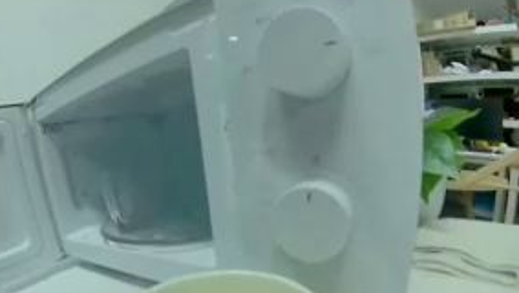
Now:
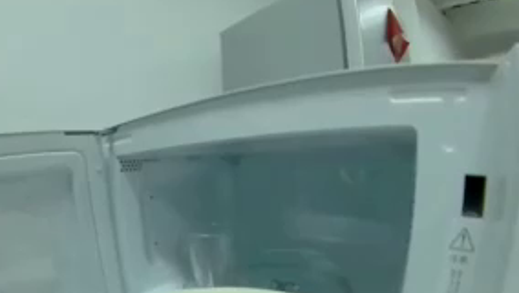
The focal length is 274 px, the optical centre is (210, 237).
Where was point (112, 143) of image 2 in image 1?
[34, 111]
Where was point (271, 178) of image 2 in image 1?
[189, 132]
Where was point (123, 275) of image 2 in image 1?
[54, 221]
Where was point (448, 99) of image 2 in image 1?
[205, 19]
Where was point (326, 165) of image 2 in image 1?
hidden
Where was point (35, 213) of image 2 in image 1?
out of view
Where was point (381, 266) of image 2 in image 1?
hidden
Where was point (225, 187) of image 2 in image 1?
[150, 145]
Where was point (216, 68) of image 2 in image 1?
hidden
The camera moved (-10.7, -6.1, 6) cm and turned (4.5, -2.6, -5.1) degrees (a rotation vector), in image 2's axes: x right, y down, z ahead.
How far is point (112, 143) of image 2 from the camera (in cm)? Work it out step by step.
Match in image 1: (34, 111)
Lens distortion: too large to triangulate
Depth ≈ 28.8 cm
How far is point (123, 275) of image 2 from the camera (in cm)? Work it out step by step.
Match in image 1: (54, 221)
Lens distortion: too large to triangulate
Depth ≈ 32.6 cm
